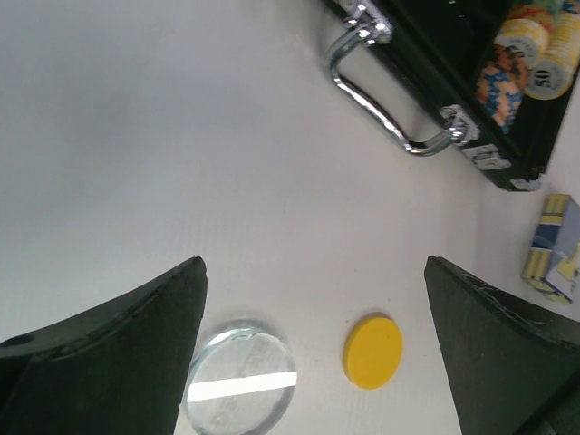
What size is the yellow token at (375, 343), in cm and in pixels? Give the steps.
Real span ≈ 4.9 cm
Opposite edges: (361, 387), (384, 317)
Apparent span = √((384 - 361)² + (387 - 317)²) = 74 px
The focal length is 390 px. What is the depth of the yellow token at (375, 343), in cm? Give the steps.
Depth = focal length · real span / apparent span = 390 · 4.9 / 74 = 25.8 cm
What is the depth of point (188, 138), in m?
0.196
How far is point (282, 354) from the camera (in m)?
0.229
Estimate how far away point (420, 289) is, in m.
0.295
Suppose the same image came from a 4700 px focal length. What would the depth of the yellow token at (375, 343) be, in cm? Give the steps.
Depth = focal length · real span / apparent span = 4700 · 4.9 / 74 = 311.2 cm
